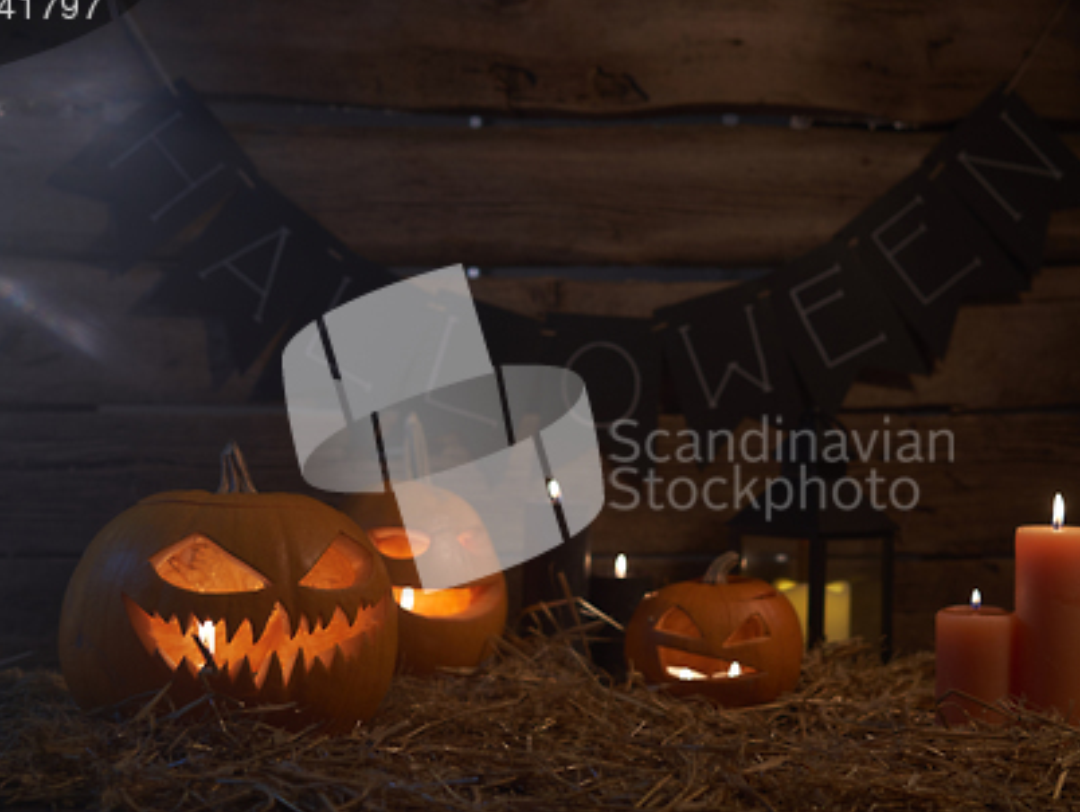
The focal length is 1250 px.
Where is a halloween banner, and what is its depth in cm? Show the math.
Pixel: (616, 364)
Opposite edges: (116, 259), (1027, 283)
Span in the image = √((1027 - 116)² + (283 - 259)²) = 911 px
Physical span ≈ 108.4 cm
Distance from the camera = focal length · physical span / span in the image = 1250 · 108.4 / 911 = 148.7 cm
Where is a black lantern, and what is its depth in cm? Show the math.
Pixel: (820, 544)
Opposite edges: (780, 447), (882, 657)
Span in the image = √((882 - 780)² + (657 - 447)²) = 233 px
Physical span ≈ 24.2 cm
Distance from the camera = focal length · physical span / span in the image = 1250 · 24.2 / 233 = 129.8 cm
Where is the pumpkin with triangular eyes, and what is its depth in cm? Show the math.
Pixel: (232, 606)
Opposite edges: (65, 595), (396, 617)
Span in the image = √((396 - 65)² + (617 - 595)²) = 332 px
Physical span ≈ 27.2 cm
Distance from the camera = focal length · physical span / span in the image = 1250 · 27.2 / 332 = 102.4 cm
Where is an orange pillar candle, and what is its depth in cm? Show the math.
Pixel: (1057, 617)
Opposite edges: (1054, 498), (1062, 716)
Span in the image = √((1062 - 1054)² + (716 - 498)²) = 218 px
Physical span ≈ 19.1 cm
Distance from the camera = focal length · physical span / span in the image = 1250 · 19.1 / 218 = 109.5 cm
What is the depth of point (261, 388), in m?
1.44
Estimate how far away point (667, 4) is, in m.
1.50
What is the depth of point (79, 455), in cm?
143.0
